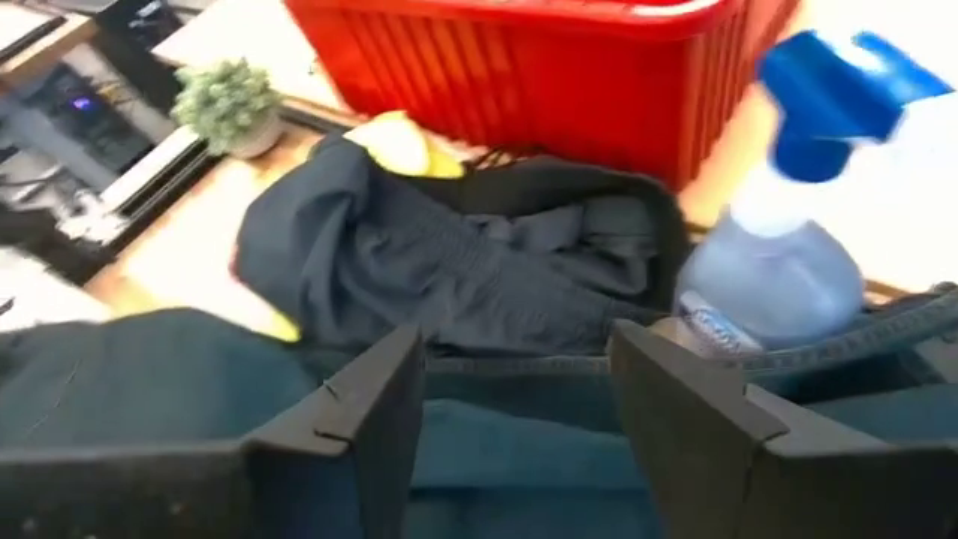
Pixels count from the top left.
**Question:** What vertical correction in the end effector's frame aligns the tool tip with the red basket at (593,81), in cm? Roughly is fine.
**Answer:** Up by 6 cm.

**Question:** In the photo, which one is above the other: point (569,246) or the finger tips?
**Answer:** Point (569,246).

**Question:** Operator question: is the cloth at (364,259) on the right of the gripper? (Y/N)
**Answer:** N.

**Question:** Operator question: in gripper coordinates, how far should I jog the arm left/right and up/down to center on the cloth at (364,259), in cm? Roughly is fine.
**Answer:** Left by 11 cm; down by 9 cm.

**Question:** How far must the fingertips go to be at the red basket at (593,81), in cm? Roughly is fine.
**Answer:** Roughly 36 cm.

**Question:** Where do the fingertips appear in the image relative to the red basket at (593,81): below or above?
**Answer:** Below.

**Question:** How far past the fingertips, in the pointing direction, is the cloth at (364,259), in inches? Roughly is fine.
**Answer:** Roughly 12 in.

